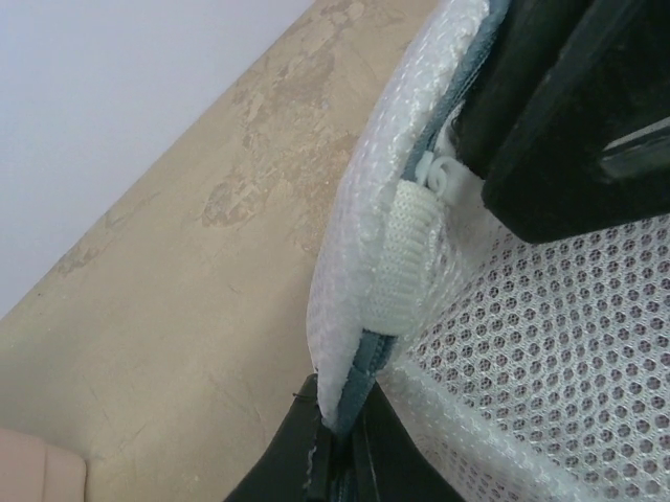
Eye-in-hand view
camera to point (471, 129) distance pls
It's roughly 7.0 cm from the lens.
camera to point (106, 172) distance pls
It's roughly 49.9 cm from the lens.
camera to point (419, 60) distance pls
It's roughly 6.9 cm from the lens.
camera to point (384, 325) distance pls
It's roughly 6.9 cm from the lens.
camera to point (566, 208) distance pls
It's roughly 6.2 cm from the lens.
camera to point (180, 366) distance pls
It's roughly 33.1 cm from the lens.
